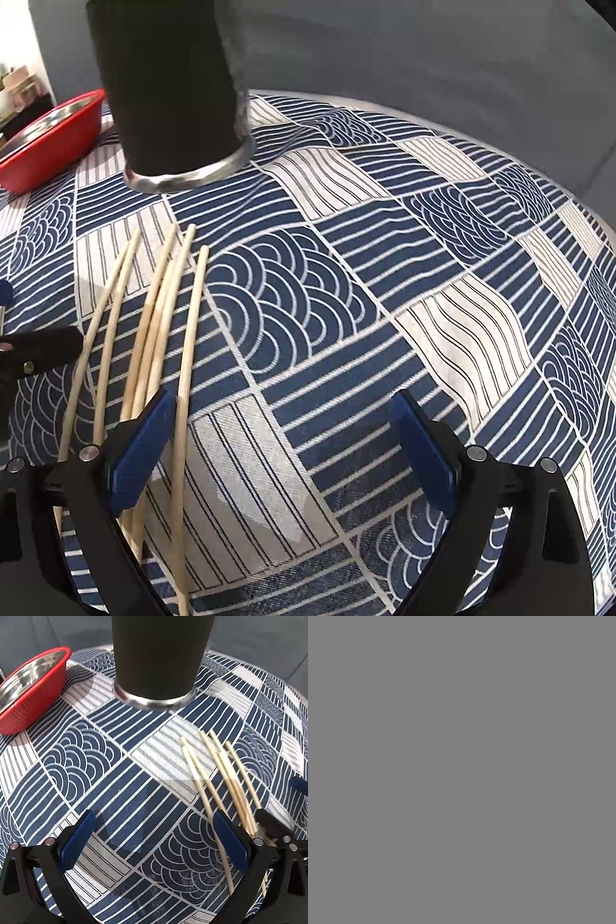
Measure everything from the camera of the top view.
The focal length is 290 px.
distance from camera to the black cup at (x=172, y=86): 12.4 centimetres
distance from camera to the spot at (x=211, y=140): 17.1 centimetres
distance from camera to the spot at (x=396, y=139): 25.3 centimetres
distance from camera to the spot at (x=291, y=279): 15.0 centimetres
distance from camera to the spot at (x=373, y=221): 18.0 centimetres
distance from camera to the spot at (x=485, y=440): 11.3 centimetres
